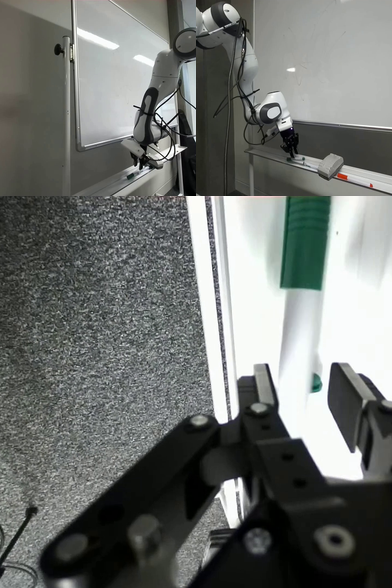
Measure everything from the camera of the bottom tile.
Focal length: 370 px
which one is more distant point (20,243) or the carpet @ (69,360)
The carpet @ (69,360), I'd say.
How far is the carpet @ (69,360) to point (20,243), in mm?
Around 260 mm, point to point.
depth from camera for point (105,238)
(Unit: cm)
77.8 cm.
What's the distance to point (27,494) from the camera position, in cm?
111.2 cm from the camera.
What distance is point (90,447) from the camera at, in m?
That's 1.067 m.
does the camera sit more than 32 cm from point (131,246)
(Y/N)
Y
